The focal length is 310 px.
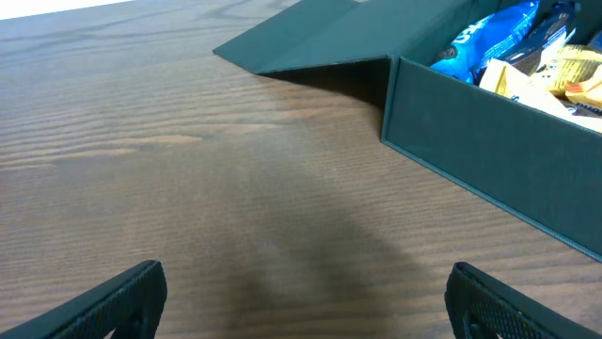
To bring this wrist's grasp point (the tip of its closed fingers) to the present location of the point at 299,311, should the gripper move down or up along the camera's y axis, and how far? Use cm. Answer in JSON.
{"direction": "down", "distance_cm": 5.3}

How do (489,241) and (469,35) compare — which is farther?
(469,35)

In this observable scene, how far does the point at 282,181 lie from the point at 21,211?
0.216 meters

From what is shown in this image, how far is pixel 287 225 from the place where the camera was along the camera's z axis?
8.81 inches

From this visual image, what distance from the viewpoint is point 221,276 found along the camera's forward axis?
8.04 inches

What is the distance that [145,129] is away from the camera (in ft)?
0.971

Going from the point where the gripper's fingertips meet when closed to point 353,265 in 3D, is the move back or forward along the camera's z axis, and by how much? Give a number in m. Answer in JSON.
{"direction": "forward", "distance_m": 0.108}

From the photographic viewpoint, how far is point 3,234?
0.771ft

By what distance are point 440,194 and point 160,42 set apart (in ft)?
1.245

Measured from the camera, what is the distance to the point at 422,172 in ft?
0.800

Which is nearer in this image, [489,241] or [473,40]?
[489,241]

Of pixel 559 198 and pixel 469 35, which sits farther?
pixel 469 35

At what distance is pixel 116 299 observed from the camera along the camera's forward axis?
72 millimetres

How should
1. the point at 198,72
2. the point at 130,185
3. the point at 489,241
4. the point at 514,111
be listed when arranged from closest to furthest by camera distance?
the point at 514,111 < the point at 489,241 < the point at 130,185 < the point at 198,72

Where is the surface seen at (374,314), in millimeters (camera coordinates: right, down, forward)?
(43, 87, 184)

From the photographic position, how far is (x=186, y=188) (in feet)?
0.821

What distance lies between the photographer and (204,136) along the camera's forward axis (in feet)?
0.935

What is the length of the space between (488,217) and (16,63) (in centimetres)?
55.4

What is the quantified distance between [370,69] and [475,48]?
0.102 m

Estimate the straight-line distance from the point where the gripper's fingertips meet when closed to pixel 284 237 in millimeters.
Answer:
125

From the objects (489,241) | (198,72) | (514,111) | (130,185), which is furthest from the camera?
(198,72)

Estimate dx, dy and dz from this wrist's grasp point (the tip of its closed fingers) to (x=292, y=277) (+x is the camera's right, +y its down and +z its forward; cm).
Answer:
(-0.7, 3.7, 10.6)

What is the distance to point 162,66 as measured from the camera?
0.361 metres

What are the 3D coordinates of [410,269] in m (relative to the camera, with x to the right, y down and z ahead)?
(0.070, 0.065, 0.199)

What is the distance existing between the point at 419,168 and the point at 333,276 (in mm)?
113

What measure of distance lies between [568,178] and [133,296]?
23.0cm

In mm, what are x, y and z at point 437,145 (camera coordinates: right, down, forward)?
(102, -19, 232)
